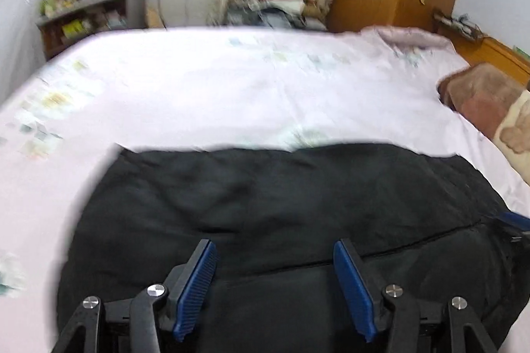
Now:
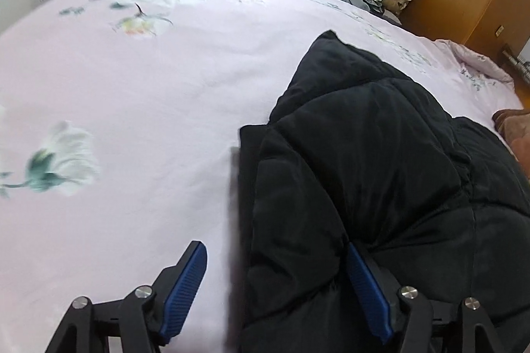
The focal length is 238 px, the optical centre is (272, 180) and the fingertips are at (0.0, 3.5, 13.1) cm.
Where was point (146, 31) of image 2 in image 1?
[42, 153]
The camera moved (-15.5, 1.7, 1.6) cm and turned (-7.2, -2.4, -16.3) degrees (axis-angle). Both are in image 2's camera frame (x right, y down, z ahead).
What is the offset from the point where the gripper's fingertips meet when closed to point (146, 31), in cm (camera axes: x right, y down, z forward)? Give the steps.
In image 1: (42, 153)
Lens distortion: too large to triangulate
Depth by eye ≈ 20.9 cm
Right of the camera ≈ -14.8 cm
Down from the camera ≈ -17.5 cm
Offset = (right, down, depth) − fingertips = (-14.8, -17.5, 20.9) − (0.0, 3.5, 13.1) = (-14.8, -21.0, 7.8) cm
Between the fingers? no
